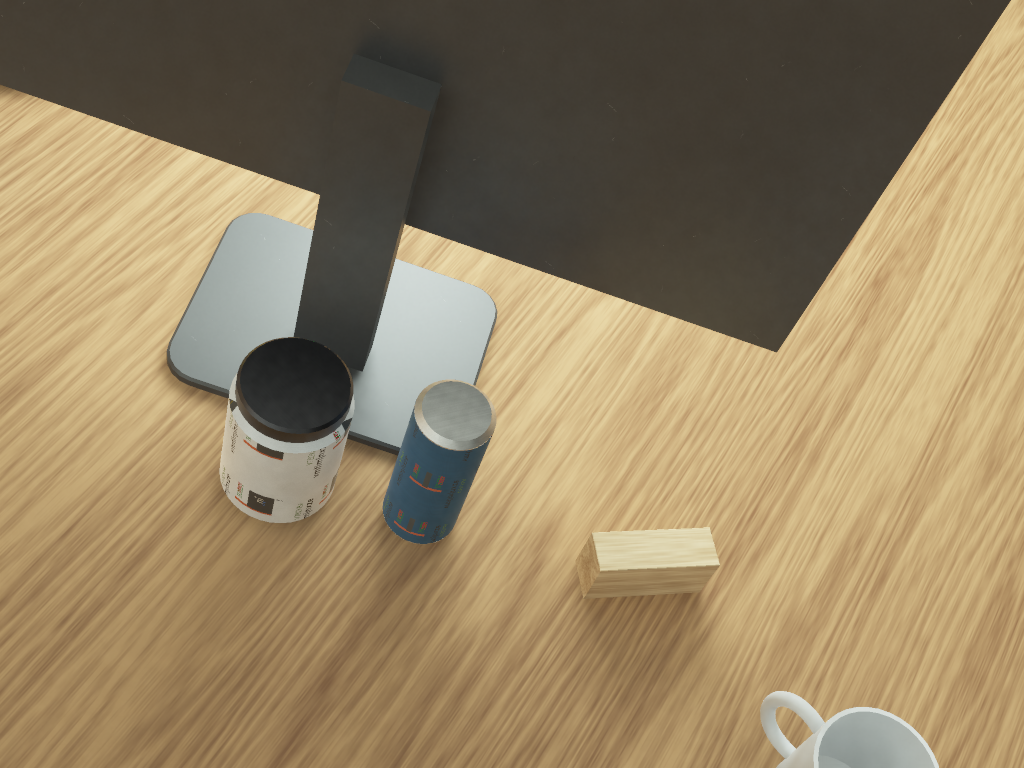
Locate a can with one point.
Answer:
(438, 460)

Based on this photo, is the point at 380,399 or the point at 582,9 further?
the point at 380,399

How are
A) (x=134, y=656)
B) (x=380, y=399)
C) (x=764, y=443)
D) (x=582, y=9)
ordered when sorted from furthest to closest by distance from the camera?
1. (x=764, y=443)
2. (x=380, y=399)
3. (x=134, y=656)
4. (x=582, y=9)

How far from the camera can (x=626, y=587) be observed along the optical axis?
986mm

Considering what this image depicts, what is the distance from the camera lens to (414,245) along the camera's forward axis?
1.136 m

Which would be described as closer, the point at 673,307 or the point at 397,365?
the point at 673,307

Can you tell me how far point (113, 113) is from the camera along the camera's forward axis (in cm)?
92.9

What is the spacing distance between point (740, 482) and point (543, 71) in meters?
0.397

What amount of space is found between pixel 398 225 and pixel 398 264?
199 millimetres

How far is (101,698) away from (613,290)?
418 millimetres

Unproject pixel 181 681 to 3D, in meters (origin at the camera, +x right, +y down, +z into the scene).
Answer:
(-0.208, 0.187, 0.890)

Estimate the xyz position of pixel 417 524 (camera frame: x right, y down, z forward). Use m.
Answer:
(-0.064, 0.095, 0.958)

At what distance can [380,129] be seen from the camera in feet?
2.781

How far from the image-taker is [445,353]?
42.12 inches

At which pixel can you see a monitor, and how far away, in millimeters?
(507, 155), 877 millimeters

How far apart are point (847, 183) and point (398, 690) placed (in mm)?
427

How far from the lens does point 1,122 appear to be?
1.107 m

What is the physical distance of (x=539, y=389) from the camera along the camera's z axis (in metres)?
1.084

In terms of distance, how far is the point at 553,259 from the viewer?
940mm
